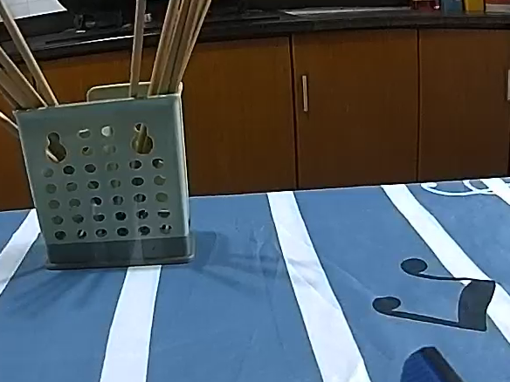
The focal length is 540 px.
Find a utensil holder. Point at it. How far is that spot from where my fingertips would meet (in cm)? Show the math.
Where the fingertips would meet: at (185, 355), depth ≈ 12.9 cm
Utensil holder: at (103, 161), depth ≈ 41.2 cm
Forward = object depth - fingertip depth = 41.2 - 12.9 = 28.3 cm
Right of the fingertips ≈ -6.1 cm
Down from the fingertips ≈ -7.2 cm
Total distance = sqrt(forward^2 + right^2 + down^2) = sqrt(28.3^2 + (-6.1)^2 + (-7.2)^2) = 29.8 cm
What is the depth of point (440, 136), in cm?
157.3
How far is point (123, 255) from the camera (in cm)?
44.5
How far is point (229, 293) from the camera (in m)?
0.391
